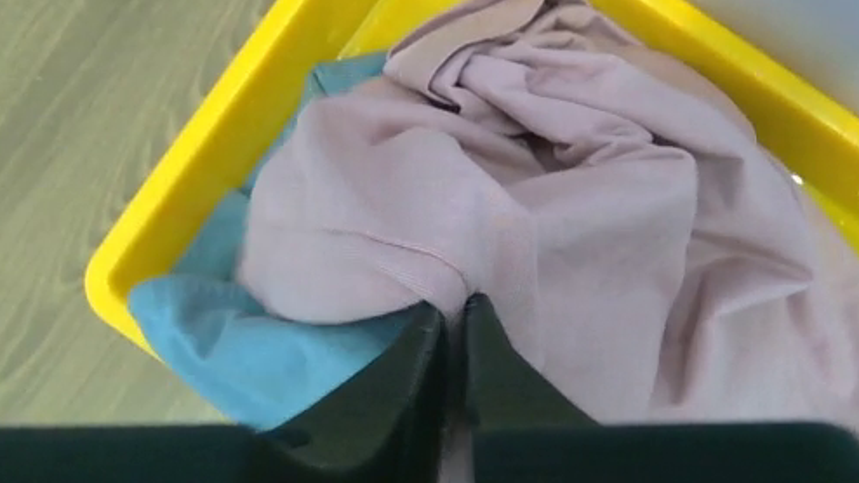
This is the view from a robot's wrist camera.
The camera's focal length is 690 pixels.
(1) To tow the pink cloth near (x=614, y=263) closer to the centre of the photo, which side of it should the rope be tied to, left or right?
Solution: left
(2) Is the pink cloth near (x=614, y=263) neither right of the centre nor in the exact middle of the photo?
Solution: no
